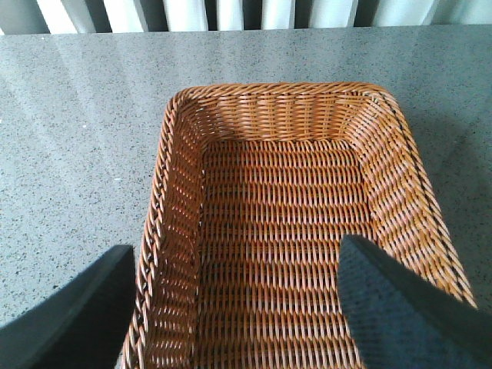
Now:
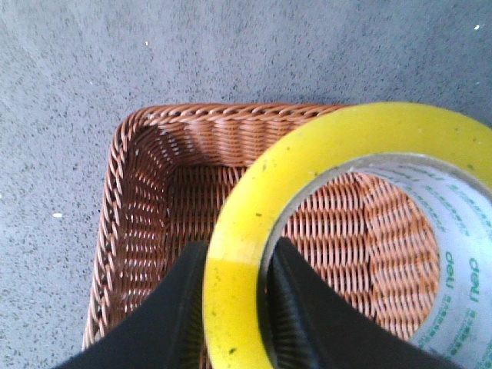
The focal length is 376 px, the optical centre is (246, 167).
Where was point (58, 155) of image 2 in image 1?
[119, 141]
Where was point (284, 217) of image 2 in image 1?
moved
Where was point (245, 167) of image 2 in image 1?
[263, 141]
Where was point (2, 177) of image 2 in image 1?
[76, 155]
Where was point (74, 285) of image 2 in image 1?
[129, 225]
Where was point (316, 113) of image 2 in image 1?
[313, 89]
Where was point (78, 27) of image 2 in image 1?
[137, 66]
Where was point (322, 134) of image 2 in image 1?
moved
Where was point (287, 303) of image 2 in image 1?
on the gripper
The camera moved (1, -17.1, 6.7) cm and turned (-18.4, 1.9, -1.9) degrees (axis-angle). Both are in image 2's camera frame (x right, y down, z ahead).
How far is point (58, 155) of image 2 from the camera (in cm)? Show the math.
Match in image 1: (119, 141)
Lens distortion: small
With the camera's turn undone = (119, 141) rotated by (18.4, -1.9, 1.9) degrees = (97, 6)
Shift in y = 6 - 155 = -149 px
Pixels from centre = 6 - 167 = -161 px
Depth = (focal length * move down - pixels from centre * move ahead) / shift = (376 * (-17.1) - (-161) * 6.7) / (-149) = (-6429.6 - (-1078.7)) / (-149) = -5350.9 / (-149) = 35.9 cm
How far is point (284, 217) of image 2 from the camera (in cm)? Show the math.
Match in image 1: it moved, so can't triangulate
Estimated depth ~ 9.6 cm
